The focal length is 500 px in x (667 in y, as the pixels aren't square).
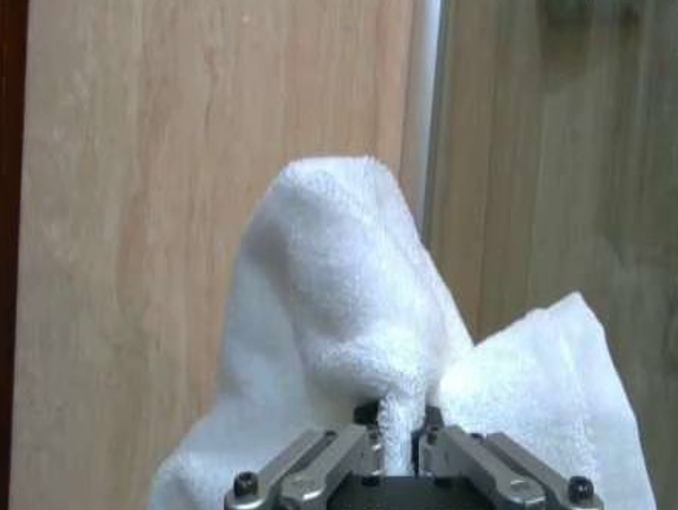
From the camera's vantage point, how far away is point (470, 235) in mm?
692

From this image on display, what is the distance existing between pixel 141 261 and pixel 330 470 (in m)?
0.308

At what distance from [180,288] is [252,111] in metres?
0.140

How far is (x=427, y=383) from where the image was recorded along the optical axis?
0.631 ft

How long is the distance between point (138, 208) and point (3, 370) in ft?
0.407

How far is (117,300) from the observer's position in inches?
15.29

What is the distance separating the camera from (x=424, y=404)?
0.187 metres

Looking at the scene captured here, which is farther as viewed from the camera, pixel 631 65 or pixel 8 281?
pixel 631 65

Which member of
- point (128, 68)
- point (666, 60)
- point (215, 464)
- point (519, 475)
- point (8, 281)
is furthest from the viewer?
point (666, 60)

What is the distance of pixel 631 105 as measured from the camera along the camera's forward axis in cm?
58.8

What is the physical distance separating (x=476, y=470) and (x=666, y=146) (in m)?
0.570

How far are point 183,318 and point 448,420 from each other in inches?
11.75

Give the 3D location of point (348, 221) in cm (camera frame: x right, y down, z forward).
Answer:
(0.4, -1.0, 20.6)

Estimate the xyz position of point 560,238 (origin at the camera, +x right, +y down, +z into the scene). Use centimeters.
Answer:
(28.5, -1.5, 62.9)

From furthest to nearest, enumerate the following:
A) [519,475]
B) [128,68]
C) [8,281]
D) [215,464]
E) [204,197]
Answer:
[204,197] > [128,68] > [8,281] > [215,464] > [519,475]

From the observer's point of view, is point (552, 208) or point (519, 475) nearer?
point (519, 475)

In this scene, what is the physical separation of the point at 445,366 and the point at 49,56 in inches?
11.55

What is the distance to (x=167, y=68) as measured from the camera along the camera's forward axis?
1.320 feet

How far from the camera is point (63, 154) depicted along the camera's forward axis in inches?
13.64

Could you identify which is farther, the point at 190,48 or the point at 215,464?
the point at 190,48

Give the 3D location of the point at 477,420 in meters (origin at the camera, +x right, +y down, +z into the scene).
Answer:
(0.055, 0.049, 0.195)

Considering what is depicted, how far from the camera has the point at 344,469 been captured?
143 millimetres

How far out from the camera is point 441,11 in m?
0.697
